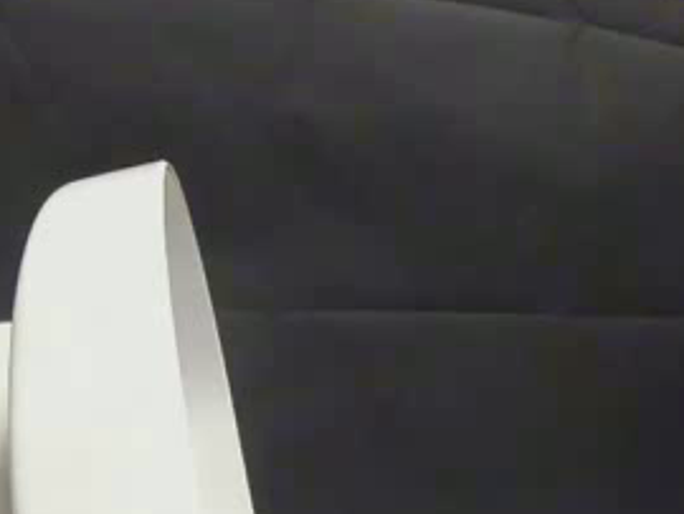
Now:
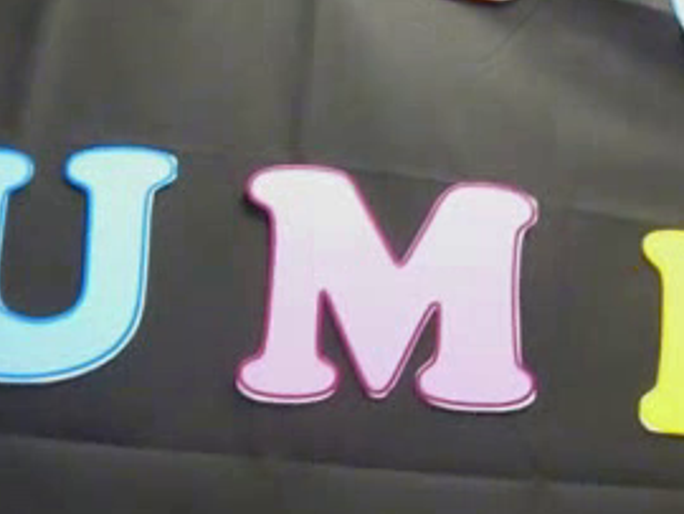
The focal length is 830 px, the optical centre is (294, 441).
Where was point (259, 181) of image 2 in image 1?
out of view
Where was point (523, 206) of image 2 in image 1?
out of view
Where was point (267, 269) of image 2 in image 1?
out of view
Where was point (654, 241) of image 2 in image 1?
out of view
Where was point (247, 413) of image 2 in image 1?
out of view
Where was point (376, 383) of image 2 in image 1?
out of view
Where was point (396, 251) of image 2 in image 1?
out of view
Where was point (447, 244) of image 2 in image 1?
out of view
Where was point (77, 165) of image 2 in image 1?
out of view
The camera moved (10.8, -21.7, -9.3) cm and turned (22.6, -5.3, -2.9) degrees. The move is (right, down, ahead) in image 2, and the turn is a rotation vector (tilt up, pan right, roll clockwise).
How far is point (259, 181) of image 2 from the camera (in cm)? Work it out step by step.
Same point in image 1: out of view, so can't triangulate
Depth by eye ≈ 93.9 cm
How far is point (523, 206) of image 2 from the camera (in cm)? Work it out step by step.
Same point in image 1: out of view, so can't triangulate
Depth by eye ≈ 96.9 cm
